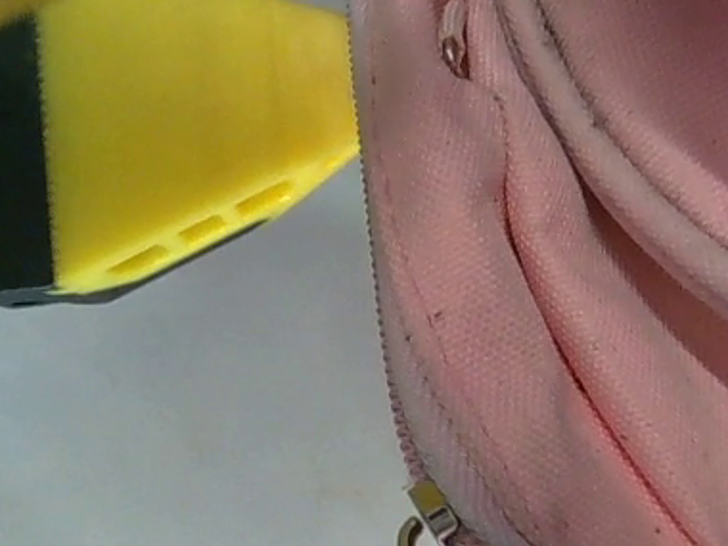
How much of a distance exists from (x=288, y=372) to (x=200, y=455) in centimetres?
3.8

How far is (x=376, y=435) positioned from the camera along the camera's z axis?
17.8 centimetres

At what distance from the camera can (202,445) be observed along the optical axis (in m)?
0.21

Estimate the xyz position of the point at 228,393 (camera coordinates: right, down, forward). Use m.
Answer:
(-0.037, 0.033, 0.205)

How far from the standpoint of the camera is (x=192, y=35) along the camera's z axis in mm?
121

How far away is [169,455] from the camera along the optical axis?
21.5 centimetres

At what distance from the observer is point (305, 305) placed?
19.5 centimetres

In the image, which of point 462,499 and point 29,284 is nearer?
point 462,499

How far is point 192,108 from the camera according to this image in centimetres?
12.1

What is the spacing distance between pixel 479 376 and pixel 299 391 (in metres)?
0.11

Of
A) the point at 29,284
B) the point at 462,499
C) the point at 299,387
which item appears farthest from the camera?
the point at 299,387

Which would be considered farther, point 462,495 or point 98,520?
point 98,520

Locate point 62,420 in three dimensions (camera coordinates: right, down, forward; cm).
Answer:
(-9.6, 4.7, 24.3)

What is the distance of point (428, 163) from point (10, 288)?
0.07 meters

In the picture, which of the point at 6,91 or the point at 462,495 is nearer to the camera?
the point at 462,495

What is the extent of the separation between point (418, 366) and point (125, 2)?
0.07 m

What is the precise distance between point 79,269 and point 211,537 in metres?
0.11

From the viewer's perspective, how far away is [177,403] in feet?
0.71

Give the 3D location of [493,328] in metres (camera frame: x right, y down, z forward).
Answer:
(0.017, 0.007, 0.095)

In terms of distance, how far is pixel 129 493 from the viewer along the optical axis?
0.729 feet

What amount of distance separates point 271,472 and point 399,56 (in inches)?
4.78

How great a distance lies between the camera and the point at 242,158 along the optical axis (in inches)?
4.80

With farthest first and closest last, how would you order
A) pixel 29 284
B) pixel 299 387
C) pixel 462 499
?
pixel 299 387
pixel 29 284
pixel 462 499
